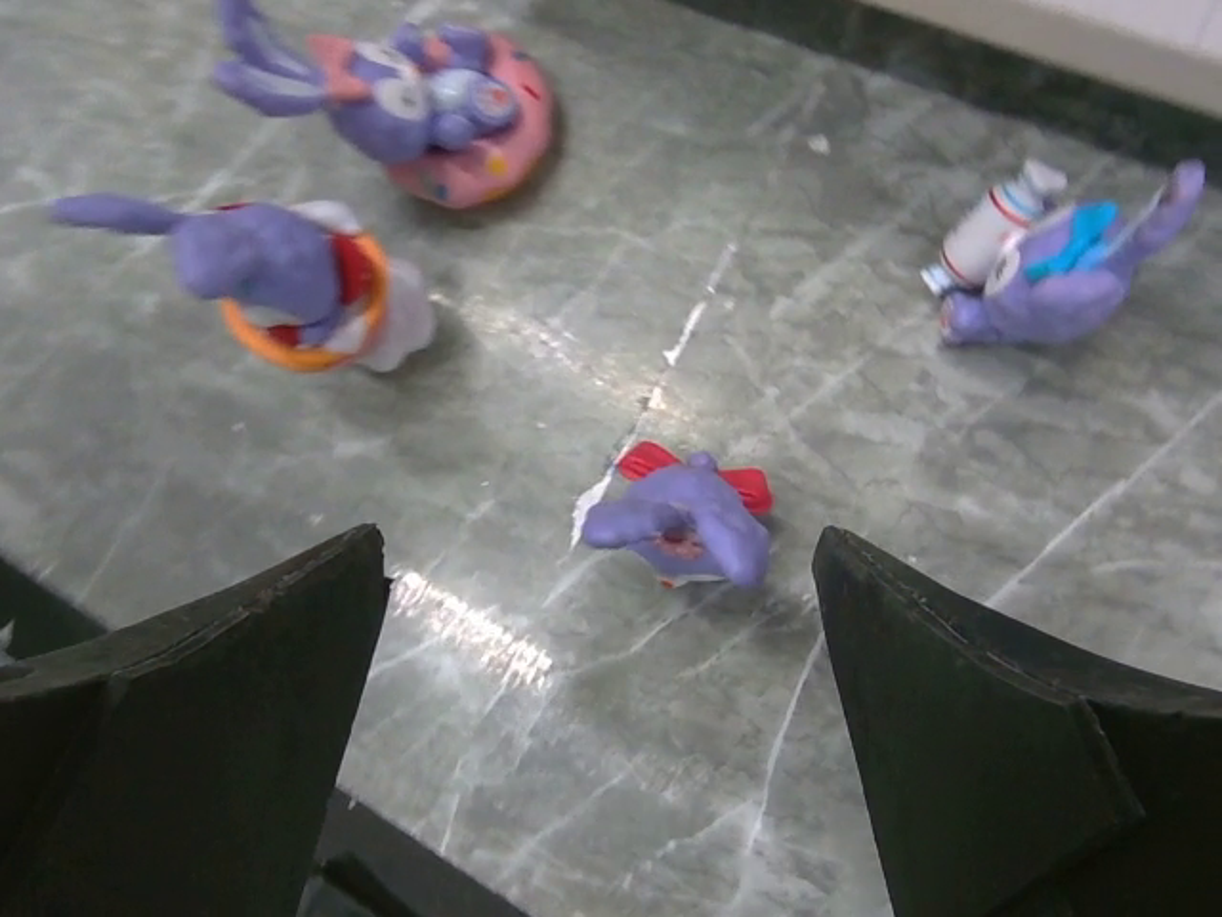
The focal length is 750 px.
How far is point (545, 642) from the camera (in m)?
0.23
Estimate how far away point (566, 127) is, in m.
0.26
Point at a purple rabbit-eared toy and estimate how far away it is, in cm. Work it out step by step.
Pixel: (405, 96)
Edge pixels: (214, 70), (519, 107)
Size in the image = √((519 - 214)² + (107 - 70)²) = 307 px
Actual size ≈ 8.6 cm
Distance from the camera = focal length · actual size / size in the image = 750 · 8.6 / 307 = 21.0 cm
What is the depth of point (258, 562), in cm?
25.1
